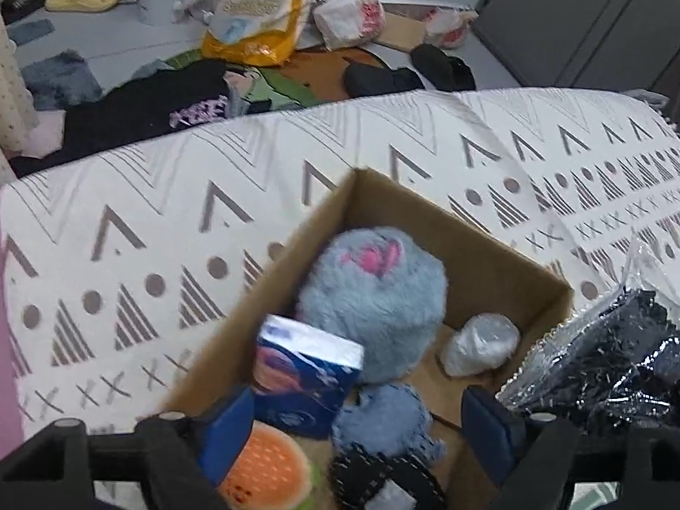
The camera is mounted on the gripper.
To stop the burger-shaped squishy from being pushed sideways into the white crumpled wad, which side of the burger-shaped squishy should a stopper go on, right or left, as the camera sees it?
right
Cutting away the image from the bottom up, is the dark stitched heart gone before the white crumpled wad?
yes
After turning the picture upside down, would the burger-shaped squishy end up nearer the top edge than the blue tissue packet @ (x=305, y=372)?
yes
